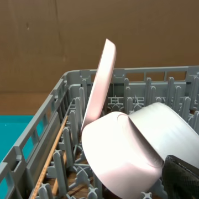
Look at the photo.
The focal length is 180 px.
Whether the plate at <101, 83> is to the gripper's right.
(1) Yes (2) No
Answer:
1
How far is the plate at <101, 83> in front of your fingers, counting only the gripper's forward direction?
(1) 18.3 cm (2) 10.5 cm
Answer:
1
